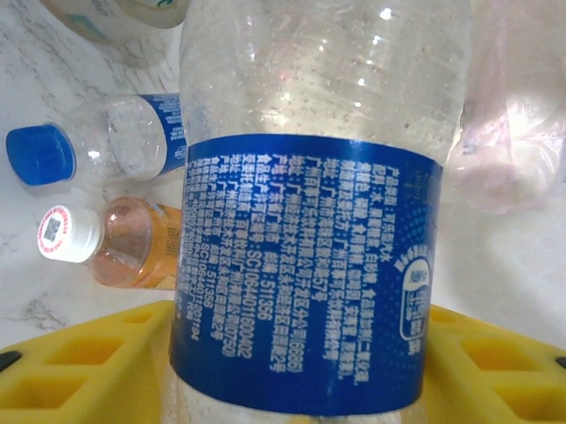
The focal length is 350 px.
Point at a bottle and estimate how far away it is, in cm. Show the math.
Location: (126, 242)
Opposite edges: (106, 285), (109, 204)
Apparent size = √((109 - 106)² + (285 - 204)²) = 81 px
Physical size ≈ 4.9 cm
Depth = focal length · physical size / apparent size = 350 · 4.9 / 81 = 21.2 cm
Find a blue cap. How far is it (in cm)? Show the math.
Location: (40, 150)
Opposite edges: (36, 126), (45, 184)
Apparent size = √((45 - 36)² + (184 - 126)²) = 59 px
Physical size ≈ 2.9 cm
Depth = focal length · physical size / apparent size = 350 · 2.9 / 59 = 17.2 cm
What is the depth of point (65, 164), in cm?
17.8
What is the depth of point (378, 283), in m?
0.061
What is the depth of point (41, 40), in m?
0.204
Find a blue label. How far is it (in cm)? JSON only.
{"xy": [305, 277], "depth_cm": 5.9}
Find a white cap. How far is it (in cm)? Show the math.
Location: (69, 234)
Opposite edges: (39, 229), (100, 238)
Apparent size = √((100 - 39)² + (238 - 229)²) = 62 px
Physical size ≈ 3.3 cm
Depth = focal length · physical size / apparent size = 350 · 3.3 / 62 = 18.6 cm
